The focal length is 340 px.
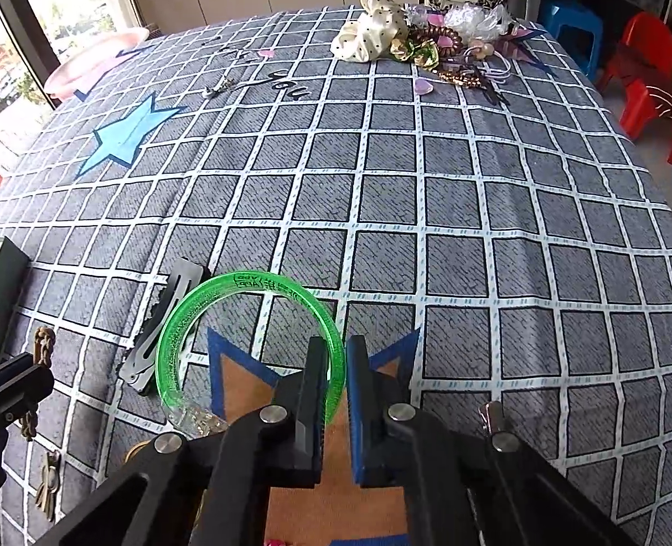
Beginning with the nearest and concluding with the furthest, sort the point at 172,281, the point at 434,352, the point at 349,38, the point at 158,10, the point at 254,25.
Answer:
1. the point at 434,352
2. the point at 172,281
3. the point at 349,38
4. the point at 254,25
5. the point at 158,10

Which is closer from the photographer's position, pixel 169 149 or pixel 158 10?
pixel 169 149

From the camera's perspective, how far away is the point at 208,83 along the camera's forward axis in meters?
0.301

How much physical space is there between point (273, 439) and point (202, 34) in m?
0.551

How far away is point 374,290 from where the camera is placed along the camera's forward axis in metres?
0.173

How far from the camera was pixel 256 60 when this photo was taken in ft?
1.040

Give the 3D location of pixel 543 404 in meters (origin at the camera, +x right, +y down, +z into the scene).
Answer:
(0.101, 0.065, 0.134)

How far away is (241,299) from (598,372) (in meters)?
0.199

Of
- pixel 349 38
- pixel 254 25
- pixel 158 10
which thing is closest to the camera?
pixel 349 38

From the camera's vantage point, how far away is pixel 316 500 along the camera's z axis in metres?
0.127

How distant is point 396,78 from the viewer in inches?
10.45

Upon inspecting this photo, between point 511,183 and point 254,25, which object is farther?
point 254,25

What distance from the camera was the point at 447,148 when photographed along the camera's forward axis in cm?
21.8

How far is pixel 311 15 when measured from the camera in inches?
14.73

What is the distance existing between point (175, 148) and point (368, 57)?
19.7 cm

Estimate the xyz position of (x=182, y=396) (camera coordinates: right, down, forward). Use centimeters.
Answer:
(-6.3, 5.2, 12.5)

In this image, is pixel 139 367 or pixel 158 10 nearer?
pixel 139 367

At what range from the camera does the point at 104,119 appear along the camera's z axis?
30.8 cm

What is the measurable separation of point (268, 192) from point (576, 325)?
0.203 m

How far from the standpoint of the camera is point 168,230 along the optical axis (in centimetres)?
20.5

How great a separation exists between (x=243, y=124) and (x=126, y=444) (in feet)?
0.806

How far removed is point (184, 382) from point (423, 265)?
141mm

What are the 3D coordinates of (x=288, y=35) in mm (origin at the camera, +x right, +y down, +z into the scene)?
(-58, -289, 340)
